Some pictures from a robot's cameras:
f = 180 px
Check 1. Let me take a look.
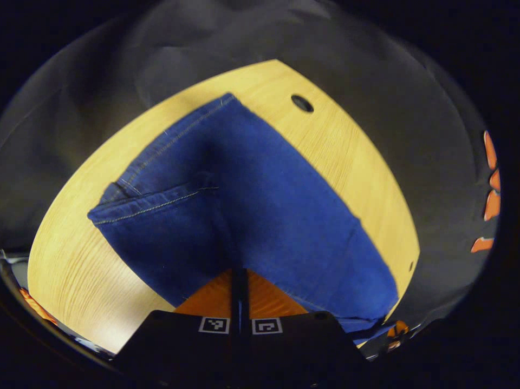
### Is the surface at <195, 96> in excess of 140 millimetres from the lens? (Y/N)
Y

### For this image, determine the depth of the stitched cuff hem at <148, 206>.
roughly 146 millimetres

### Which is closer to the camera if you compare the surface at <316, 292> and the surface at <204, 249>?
the surface at <204, 249>

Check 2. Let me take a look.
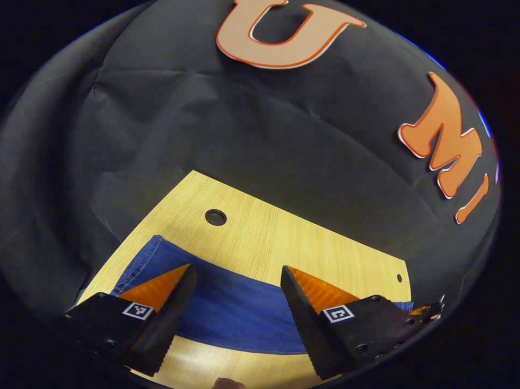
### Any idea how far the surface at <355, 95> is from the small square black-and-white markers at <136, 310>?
roughly 480 millimetres

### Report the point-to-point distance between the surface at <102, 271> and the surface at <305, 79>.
roughly 611 millimetres

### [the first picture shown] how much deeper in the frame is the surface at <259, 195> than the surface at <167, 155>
roughly 47 millimetres

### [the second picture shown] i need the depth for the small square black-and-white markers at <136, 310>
roughly 51 millimetres

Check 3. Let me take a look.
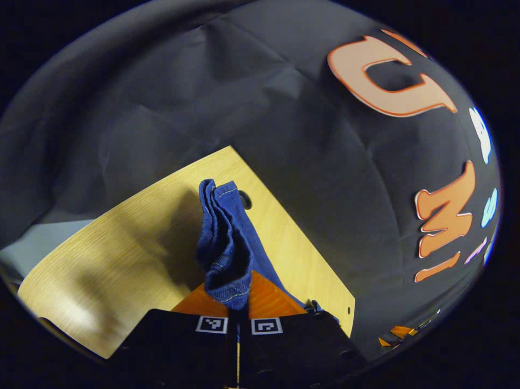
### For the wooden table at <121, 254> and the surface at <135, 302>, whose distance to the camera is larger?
the wooden table at <121, 254>

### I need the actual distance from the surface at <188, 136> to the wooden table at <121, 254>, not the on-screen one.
roughly 479 millimetres

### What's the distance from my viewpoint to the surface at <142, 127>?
roughly 425 millimetres

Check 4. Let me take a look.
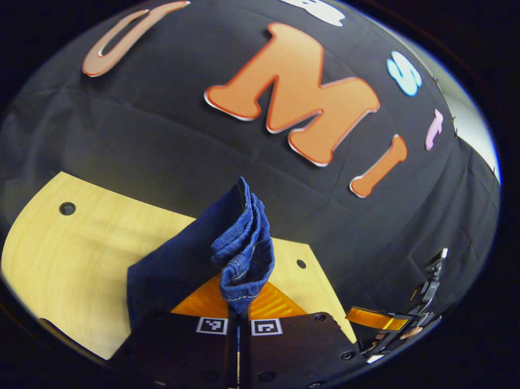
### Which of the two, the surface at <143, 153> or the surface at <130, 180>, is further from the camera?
the surface at <130, 180>

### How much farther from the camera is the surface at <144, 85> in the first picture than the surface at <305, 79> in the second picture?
96 millimetres

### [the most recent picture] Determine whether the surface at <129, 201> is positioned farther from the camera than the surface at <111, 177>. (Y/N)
Y

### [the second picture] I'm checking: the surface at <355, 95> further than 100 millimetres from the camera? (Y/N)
Y

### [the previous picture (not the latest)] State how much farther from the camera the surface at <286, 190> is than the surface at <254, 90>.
roughly 172 millimetres

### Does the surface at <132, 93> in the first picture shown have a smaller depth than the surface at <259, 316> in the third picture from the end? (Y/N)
N

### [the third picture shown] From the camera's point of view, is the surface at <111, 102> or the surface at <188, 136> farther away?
the surface at <188, 136>

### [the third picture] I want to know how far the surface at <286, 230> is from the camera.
roughly 564 millimetres

